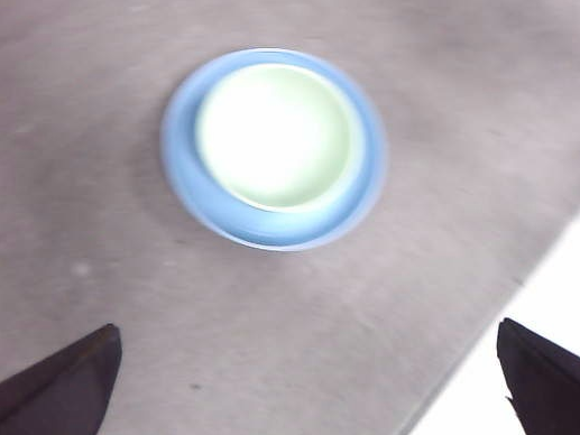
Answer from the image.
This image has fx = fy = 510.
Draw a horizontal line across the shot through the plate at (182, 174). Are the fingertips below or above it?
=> In the shot, the fingertips are below the plate at (182, 174).
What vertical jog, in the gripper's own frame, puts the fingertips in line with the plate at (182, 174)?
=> The gripper should go 0.055 m down.
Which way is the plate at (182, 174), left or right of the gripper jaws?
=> From what I can see, left.
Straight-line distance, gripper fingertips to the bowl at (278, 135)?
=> Distance is 0.391 m.
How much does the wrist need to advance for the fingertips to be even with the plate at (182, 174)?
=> 0.332 m along the approach axis.
